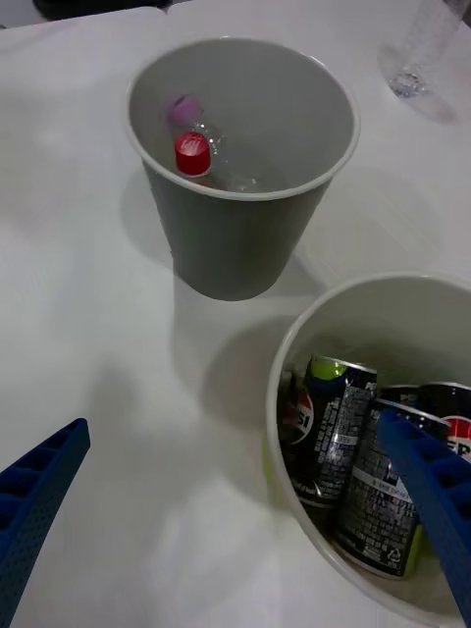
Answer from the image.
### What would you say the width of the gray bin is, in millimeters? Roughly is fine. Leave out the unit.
191

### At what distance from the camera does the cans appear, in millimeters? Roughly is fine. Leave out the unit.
270

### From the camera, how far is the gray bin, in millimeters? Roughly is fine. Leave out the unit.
385

